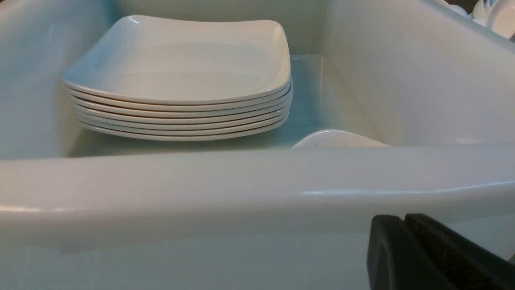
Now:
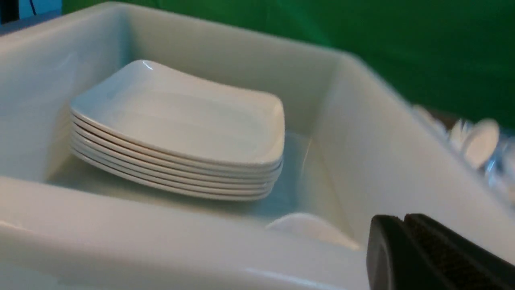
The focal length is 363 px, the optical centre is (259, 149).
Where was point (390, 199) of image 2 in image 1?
[414, 95]
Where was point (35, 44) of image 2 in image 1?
[9, 25]
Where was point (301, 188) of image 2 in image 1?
[320, 108]
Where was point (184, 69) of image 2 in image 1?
[173, 14]
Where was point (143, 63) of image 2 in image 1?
[129, 18]
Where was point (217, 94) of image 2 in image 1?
[212, 32]
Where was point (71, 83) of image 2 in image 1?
[61, 57]
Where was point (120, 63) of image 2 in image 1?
[108, 24]
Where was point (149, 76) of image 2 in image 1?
[139, 31]
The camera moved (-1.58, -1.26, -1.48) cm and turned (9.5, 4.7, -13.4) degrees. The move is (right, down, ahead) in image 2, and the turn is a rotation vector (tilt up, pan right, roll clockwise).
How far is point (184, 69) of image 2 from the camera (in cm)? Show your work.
In image 1: (173, 14)
Lens distortion: small
Without the rotation = (173, 14) rotated by (-9.5, -4.7, 13.4) degrees = (172, 58)
Parallax in x = 172 - 184 = -12 px
Pixels from centre = 172 - 259 = -87 px
Depth = (focal length * move right - pixels from centre * move ahead) / parallax = (363 * (-1.58) - (-87) * (-1.48)) / (-12) = (-573.54 - 128.76) / (-12) = -702.3 / (-12) = 58.5 cm
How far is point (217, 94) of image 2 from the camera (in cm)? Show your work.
In image 1: (212, 32)
Lens distortion: small
Without the rotation = (212, 32) rotated by (-9.5, -4.7, 13.4) degrees = (205, 83)
Parallax in x = 205 - 217 = -12 px
Pixels from centre = 205 - 259 = -54 px
Depth = (focal length * move right - pixels from centre * move ahead) / parallax = (363 * (-1.58) - (-54) * (-1.48)) / (-12) = (-573.54 - 79.92) / (-12) = -653.46 / (-12) = 54.5 cm
